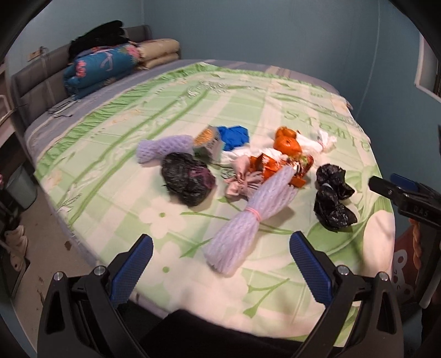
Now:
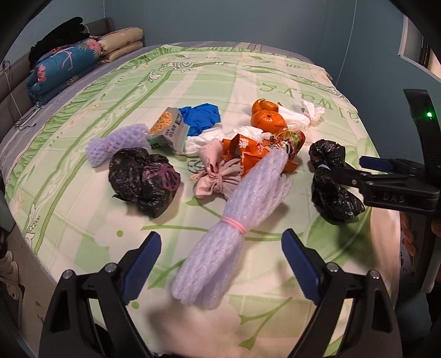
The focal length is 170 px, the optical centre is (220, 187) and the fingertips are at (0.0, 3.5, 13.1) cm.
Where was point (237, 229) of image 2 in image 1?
[255, 216]
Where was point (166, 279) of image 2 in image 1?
[196, 251]
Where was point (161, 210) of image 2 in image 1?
[199, 201]
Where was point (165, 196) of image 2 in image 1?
[204, 191]
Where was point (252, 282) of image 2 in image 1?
[261, 261]
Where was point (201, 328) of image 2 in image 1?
[215, 292]
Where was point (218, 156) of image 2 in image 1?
[246, 168]
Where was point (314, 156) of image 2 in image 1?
[320, 176]
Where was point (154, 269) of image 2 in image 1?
[188, 243]
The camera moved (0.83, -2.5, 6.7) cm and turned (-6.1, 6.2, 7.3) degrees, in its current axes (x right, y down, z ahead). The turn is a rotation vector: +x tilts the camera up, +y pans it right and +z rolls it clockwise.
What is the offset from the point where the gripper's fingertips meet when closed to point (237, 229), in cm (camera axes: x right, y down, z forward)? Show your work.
Same point in image 1: (255, 216)
Lens distortion: small
With the camera's turn undone = (255, 216) rotated by (6.1, -6.2, -7.3) degrees = (238, 194)
Disparity in y = 194 - 229 = -35 px
Pixels from centre = 194 - 187 = 7 px
Depth = (focal length * move down - pixels from centre * move ahead) / disparity = (170 * (-2.5) - 7 * 6.7) / (-35) = (-425 - 46.9) / (-35) = -471.9 / (-35) = 13.5 cm
Right of the camera: about 1.4 cm
Down from the camera: about 3.5 cm
From the fingertips = (right, down, depth) - fingertips = (1.4, 3.5, 13.5) - (0.0, 3.5, 13.1) = (1.4, 0.0, 0.4) cm
Between the fingers? yes
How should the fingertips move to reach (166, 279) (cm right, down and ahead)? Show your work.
Same point in image 1: (196, 251)
Lens distortion: too large to triangulate
Estimated depth: about 14.2 cm
Right of the camera: about -5.2 cm
Down from the camera: about 9.0 cm
From the fingertips = (right, down, depth) - fingertips = (-5.2, 9.0, 14.2) - (0.0, 3.5, 13.1) = (-5.2, 5.5, 1.1) cm
Between the fingers? no
